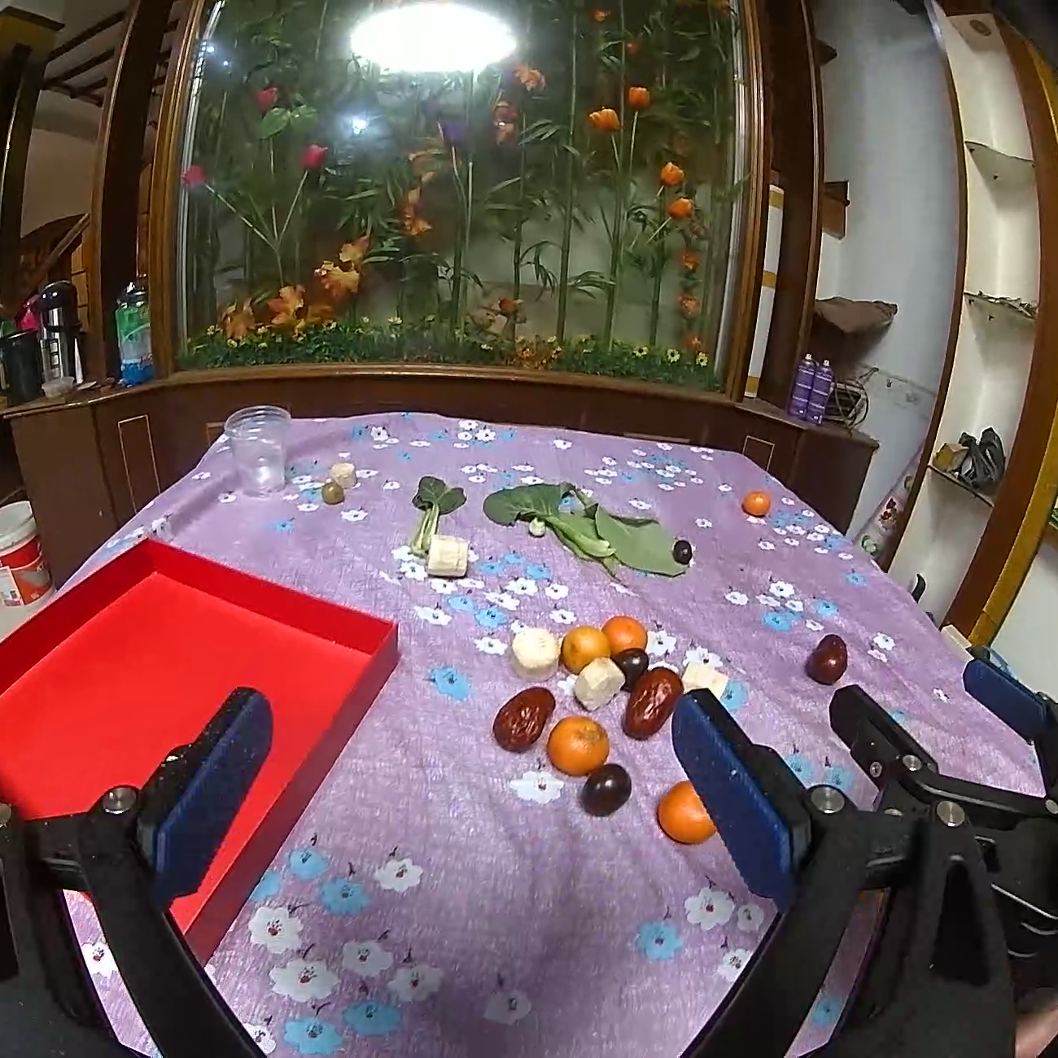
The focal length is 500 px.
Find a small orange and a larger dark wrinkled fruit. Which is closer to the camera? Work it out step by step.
Small orange: at (585, 644), depth ~ 30.8 cm
Larger dark wrinkled fruit: at (517, 725), depth ~ 25.6 cm
Depths: 25.6 < 30.8
Answer: larger dark wrinkled fruit
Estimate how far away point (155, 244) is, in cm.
104.8
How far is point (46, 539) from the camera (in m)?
1.297
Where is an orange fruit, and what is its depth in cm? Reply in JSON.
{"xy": [576, 744], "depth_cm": 24.3}
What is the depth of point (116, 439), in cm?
121.4
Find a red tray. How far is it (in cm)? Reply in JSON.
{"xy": [115, 677], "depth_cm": 26.1}
